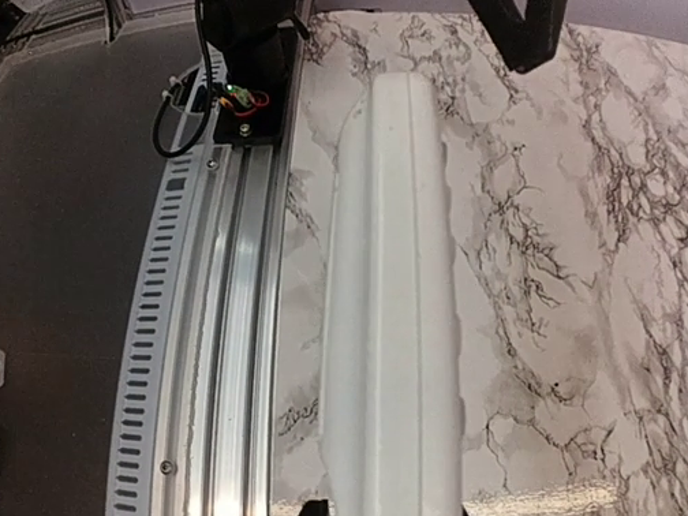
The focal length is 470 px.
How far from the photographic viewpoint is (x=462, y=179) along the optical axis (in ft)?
1.348

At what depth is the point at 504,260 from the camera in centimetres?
36.8

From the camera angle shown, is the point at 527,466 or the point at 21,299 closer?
the point at 527,466

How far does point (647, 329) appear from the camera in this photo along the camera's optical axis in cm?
32.8

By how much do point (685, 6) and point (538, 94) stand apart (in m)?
0.412

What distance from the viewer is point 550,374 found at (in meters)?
0.318

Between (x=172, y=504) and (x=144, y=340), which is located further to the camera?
(x=144, y=340)

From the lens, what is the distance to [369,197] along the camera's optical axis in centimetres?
8.1

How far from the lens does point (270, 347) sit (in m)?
0.344

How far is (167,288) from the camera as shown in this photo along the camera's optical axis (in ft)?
1.227

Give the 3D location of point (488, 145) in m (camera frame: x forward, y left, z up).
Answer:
(0.430, -0.138, 0.109)

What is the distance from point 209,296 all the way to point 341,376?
0.316m

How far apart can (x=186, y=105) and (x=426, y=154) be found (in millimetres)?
476

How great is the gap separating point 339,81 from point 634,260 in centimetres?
34.8

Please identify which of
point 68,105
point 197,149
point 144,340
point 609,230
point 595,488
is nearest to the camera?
point 595,488

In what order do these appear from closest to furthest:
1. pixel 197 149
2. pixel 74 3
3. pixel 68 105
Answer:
pixel 197 149 → pixel 68 105 → pixel 74 3

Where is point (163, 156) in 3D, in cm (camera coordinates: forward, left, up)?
(44.9, 18.4, 10.4)

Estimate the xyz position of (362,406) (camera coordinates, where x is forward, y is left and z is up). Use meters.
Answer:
(0.064, -0.003, -0.021)

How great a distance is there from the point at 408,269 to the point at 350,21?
0.569m

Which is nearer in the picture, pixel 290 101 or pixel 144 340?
pixel 144 340

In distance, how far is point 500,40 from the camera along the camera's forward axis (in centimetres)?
12.7

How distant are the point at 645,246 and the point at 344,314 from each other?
1.308 ft

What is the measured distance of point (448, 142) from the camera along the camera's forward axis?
43.5cm
